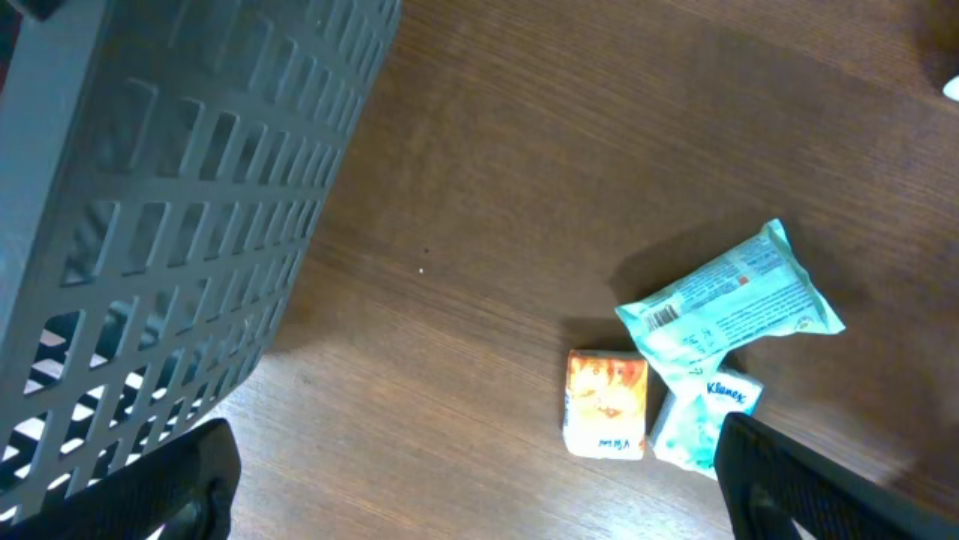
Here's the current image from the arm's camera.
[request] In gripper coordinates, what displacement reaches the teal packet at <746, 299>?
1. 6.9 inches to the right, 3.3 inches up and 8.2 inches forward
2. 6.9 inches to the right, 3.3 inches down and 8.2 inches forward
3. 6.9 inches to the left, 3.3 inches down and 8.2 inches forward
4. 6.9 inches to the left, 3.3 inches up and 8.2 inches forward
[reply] 2
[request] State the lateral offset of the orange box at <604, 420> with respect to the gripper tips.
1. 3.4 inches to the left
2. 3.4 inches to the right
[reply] 2
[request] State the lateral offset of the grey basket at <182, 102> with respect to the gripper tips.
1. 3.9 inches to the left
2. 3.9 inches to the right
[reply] 1
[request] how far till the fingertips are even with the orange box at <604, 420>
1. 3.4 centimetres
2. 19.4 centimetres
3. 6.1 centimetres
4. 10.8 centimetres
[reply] 2
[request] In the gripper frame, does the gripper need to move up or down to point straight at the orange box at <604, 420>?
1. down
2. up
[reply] 1
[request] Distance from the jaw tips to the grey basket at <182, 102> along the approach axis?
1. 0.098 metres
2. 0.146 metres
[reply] 1
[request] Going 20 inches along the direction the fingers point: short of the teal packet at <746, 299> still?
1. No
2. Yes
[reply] 1
